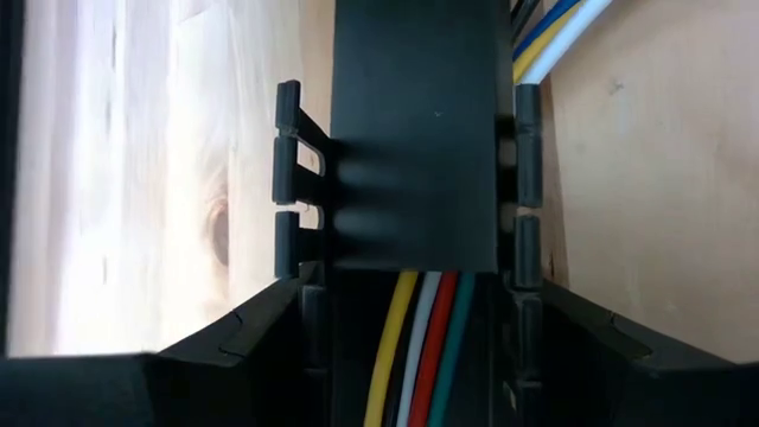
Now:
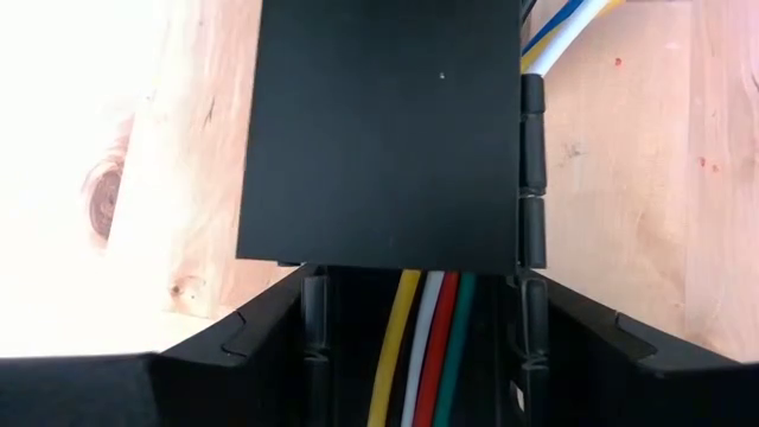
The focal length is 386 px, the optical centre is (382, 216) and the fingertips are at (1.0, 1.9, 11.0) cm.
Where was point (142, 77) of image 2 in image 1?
[227, 134]
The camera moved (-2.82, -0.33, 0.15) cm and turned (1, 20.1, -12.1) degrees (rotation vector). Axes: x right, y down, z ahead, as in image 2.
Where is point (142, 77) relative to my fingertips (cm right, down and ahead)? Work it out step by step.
Match in image 1: (227, 134)
Lens distortion: small
Corrected for the turn = (227, 134) rotated by (-1, -20.1, 12.1) degrees = (65, 69)
Shift in x = 65 - 142 = -77 px
Pixels from centre = 65 - 382 = -317 px
Depth = (focal length × move right - pixels from centre × move ahead) / shift = (386 × (-2.82) - (-317) × 0.15) / (-77) = (-1088.52 - (-47.55)) / (-77) = -1040.97 / (-77) = 13.5 cm
Right of the camera = (x - centre x) × depth / focal length = (142 - 382) × 13.5 / 386 = -8.4 cm
Down from the camera = (y - centre y) × depth / focal length = (77 - 216) × 13.5 / 386 = -4.9 cm
From the fingertips = (right, down, depth) - fingertips = (-8.4, -4.9, 13.5) - (1.0, 1.9, 11.0) = (-9.4, -6.8, 2.5) cm
Between the fingers? no
